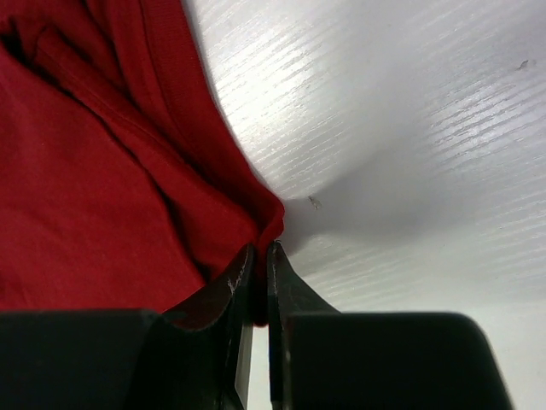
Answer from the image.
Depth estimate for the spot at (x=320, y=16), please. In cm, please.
I'd estimate 11.2 cm.
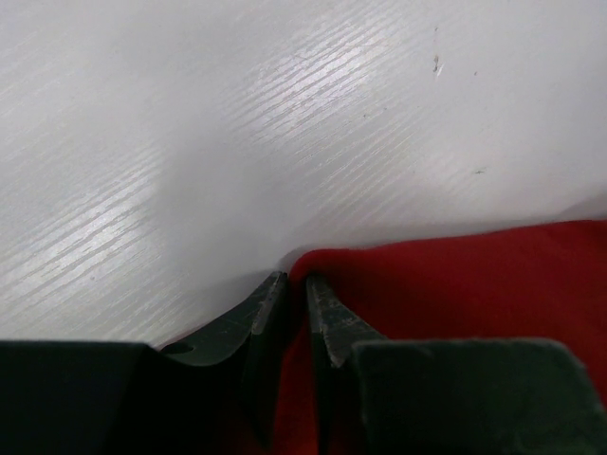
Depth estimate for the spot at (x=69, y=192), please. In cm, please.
I'd estimate 12.2 cm.
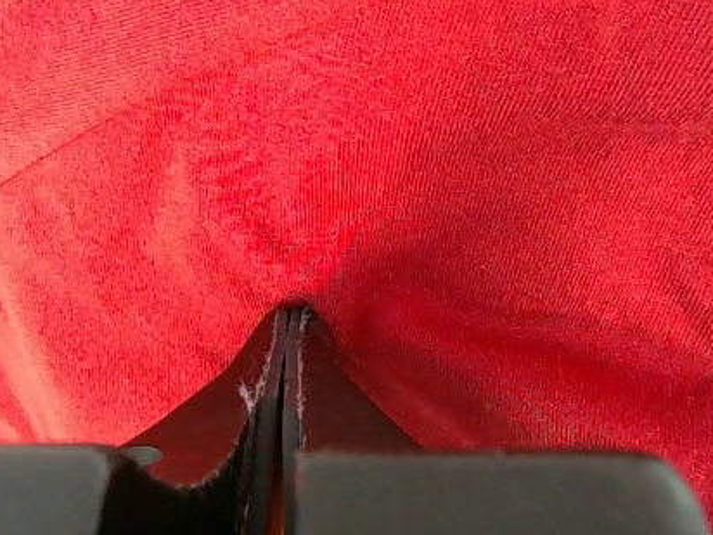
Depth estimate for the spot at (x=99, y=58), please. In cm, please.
I'd estimate 11.6 cm.
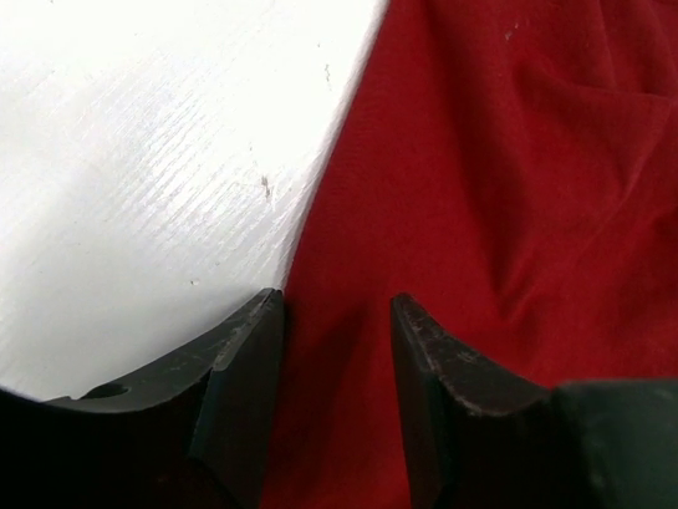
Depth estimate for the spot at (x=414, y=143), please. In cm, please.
I'd estimate 16.4 cm.
